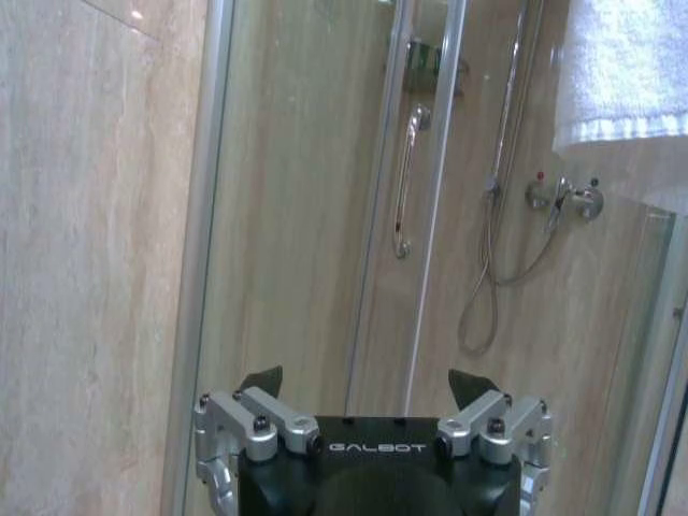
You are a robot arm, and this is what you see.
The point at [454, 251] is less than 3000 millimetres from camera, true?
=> yes
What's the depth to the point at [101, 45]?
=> 51.9 centimetres
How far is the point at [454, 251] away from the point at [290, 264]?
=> 83.6 centimetres
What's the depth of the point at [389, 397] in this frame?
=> 50.8 centimetres
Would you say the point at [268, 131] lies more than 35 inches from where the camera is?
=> no
